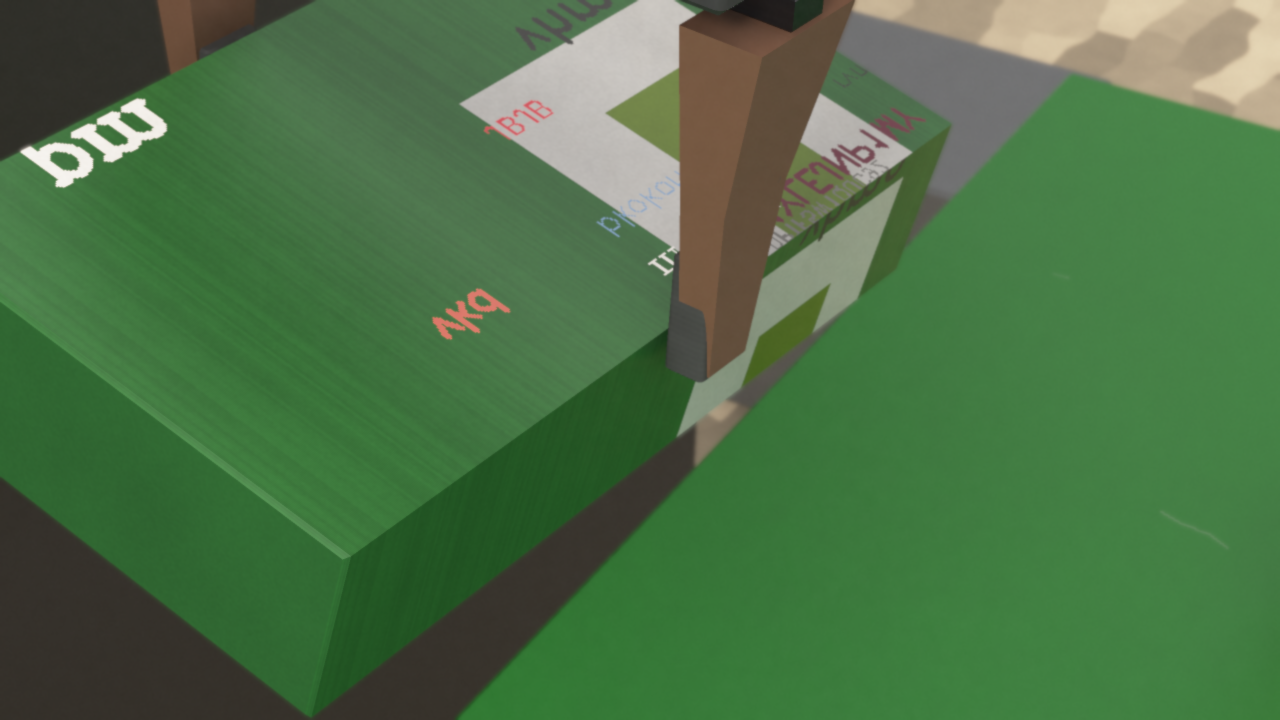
**Pixel (x=143, y=132) or pixel (x=749, y=677), farther from camera?**
pixel (x=749, y=677)

**Checking: how far is pixel (x=1000, y=245) from my camera right now?**
39.2 inches

**What's the distance from my viewpoint to pixel (x=839, y=210)?**
20.2 inches

**Is it pixel (x=717, y=133) or pixel (x=676, y=151) that's closer to the camera?**
pixel (x=717, y=133)

